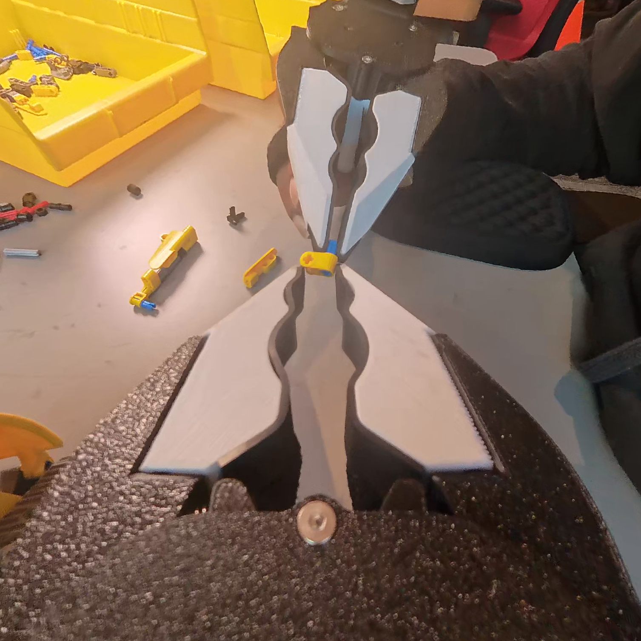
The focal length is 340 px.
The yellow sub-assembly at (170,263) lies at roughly 244 mm from the camera.
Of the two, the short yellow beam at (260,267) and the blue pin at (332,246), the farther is the short yellow beam.
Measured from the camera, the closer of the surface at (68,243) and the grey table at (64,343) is the grey table at (64,343).
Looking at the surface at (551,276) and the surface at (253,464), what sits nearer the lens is the surface at (253,464).
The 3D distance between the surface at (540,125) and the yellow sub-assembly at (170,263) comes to 342 mm.
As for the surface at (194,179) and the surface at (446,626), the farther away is the surface at (194,179).
